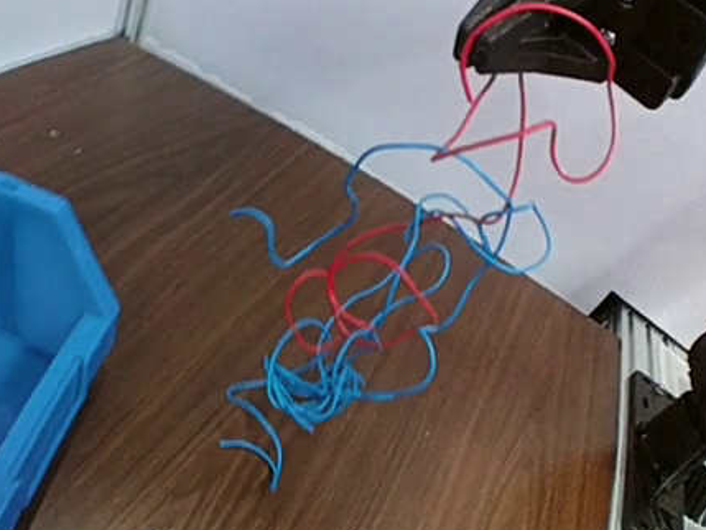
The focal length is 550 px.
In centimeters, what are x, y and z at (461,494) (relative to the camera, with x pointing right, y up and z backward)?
(7.4, -15.1, -34.1)

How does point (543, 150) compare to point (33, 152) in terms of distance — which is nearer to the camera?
point (33, 152)

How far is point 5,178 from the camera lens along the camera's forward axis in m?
0.23

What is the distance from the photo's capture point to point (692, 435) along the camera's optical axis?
0.38 meters

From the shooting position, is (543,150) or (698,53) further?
(543,150)

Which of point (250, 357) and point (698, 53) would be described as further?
point (250, 357)

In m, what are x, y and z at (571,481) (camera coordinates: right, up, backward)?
(0.172, -0.165, -0.386)

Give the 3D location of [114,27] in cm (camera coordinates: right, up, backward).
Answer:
(-31.3, 32.2, -64.8)

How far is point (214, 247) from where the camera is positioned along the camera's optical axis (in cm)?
41.7

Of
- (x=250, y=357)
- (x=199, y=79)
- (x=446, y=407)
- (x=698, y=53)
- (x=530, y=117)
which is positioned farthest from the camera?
(x=199, y=79)

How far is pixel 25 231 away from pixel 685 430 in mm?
486

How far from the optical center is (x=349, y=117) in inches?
24.99

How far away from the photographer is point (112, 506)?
24.8cm

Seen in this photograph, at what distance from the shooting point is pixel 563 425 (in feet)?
1.41

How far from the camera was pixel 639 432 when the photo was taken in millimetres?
443

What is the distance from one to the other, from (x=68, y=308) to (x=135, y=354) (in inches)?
2.67

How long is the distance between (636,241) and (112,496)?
0.57 meters

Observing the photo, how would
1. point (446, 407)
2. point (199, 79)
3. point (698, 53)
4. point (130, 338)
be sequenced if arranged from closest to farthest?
point (698, 53) < point (130, 338) < point (446, 407) < point (199, 79)

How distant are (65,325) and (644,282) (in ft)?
1.93

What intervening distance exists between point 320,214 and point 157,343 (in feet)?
0.70

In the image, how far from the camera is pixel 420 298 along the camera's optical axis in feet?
1.55

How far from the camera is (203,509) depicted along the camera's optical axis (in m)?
0.27

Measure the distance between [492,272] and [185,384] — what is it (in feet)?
1.11
